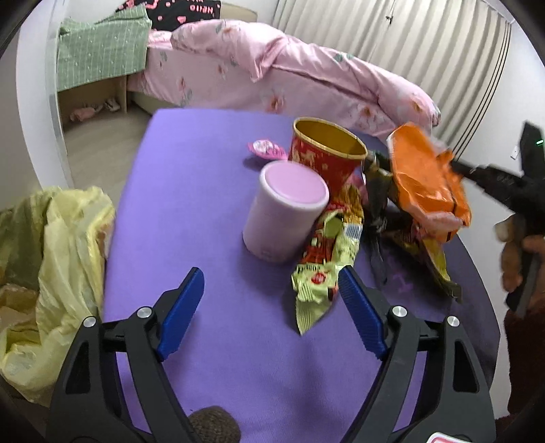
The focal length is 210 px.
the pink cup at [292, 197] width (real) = 1.8 inches.
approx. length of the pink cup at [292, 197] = 3.1 inches.
